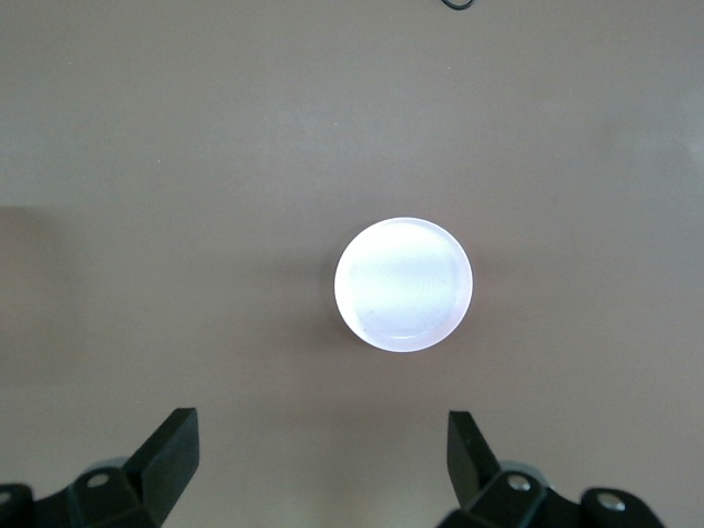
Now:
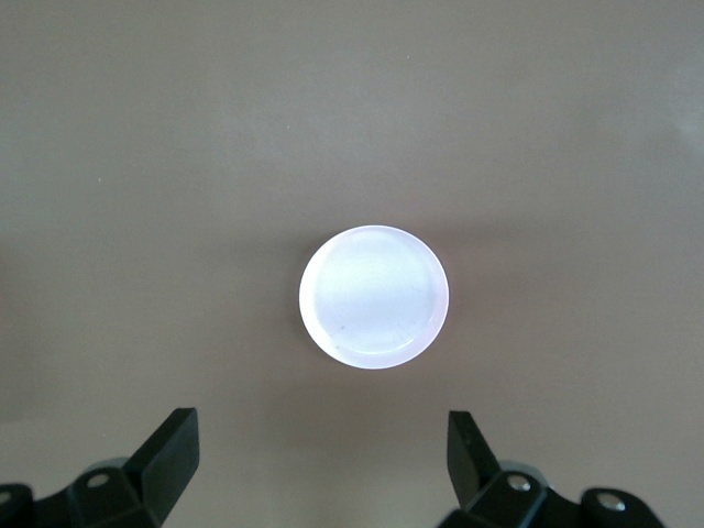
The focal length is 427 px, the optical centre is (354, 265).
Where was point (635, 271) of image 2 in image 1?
[643, 275]
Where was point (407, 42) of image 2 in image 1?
[449, 55]
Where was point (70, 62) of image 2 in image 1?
[144, 52]
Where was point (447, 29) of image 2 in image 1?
[485, 46]
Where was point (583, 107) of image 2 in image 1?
[603, 123]
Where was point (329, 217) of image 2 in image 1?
[367, 208]
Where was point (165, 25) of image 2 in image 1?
[233, 26]
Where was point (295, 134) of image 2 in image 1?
[342, 131]
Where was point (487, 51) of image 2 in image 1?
[520, 67]
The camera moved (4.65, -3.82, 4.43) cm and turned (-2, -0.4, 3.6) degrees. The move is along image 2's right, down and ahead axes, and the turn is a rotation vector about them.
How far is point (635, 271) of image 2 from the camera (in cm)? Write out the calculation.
Same point in image 1: (643, 275)
Lens distortion: small
With the camera's turn undone = (643, 275) rotated by (2, 0.4, -3.6) degrees = (647, 242)
Shift in y = 242 - 271 = -29 px
Pixels from centre = 242 - 265 = -23 px
Depth = (focal length * move down - pixels from centre * move ahead) / shift = (427 * (-3.82) - (-23) * 4.43) / (-29) = (-1631.14 - (-101.89)) / (-29) = -1529.25 / (-29) = 52.7 cm
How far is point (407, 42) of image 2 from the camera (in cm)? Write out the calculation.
Same point in image 1: (449, 55)
Lens distortion: small
With the camera's turn undone = (449, 55) rotated by (2, 0.4, -3.6) degrees = (440, 30)
Shift in x = 440 - 407 = 33 px
Pixels from centre = 440 - 354 = 86 px
Depth = (focal length * move right - pixels from centre * move ahead) / shift = (427 * 4.65 - 86 * 4.43) / 33 = (1985.55 - 380.98) / 33 = 1604.57 / 33 = 48.6 cm
